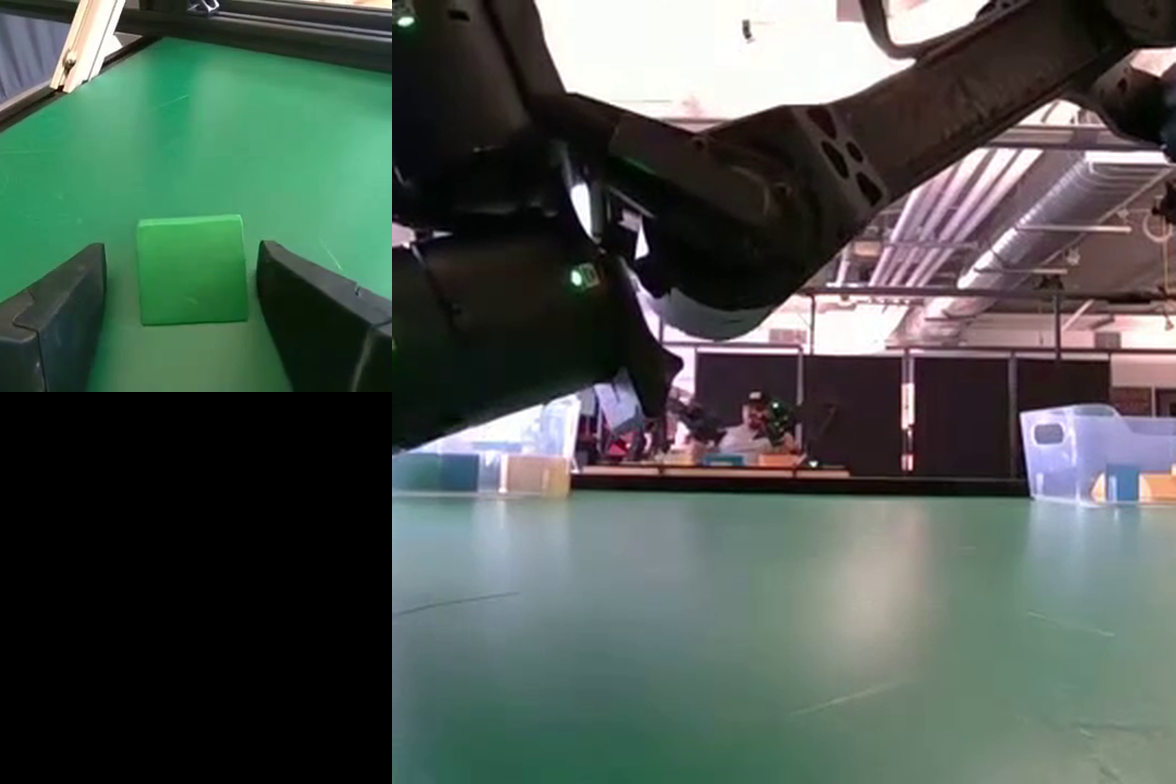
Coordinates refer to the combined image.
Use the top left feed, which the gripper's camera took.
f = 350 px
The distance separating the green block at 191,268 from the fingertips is 0.4 in.
